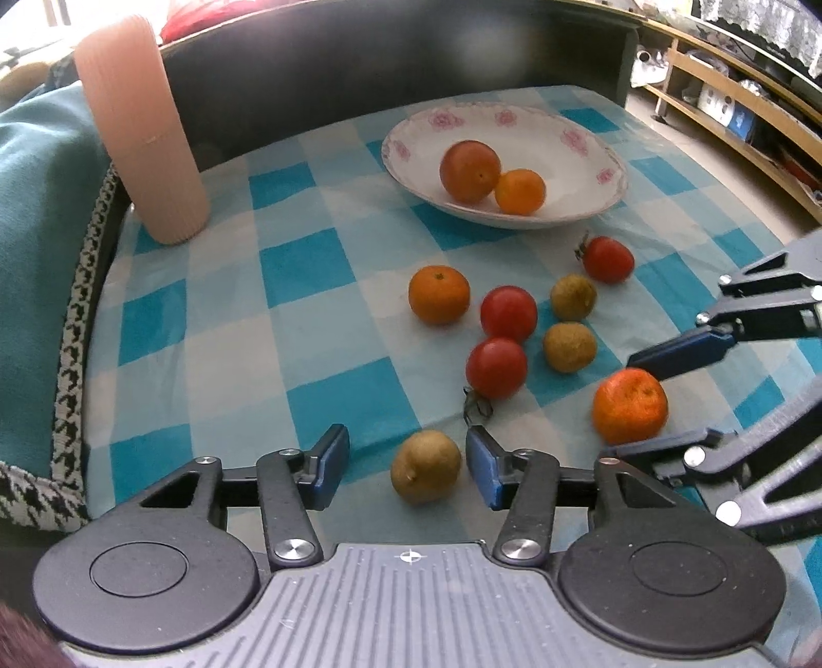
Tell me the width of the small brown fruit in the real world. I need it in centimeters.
2.5 cm
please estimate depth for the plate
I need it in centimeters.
25.2 cm
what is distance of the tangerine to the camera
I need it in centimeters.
13.7 cm
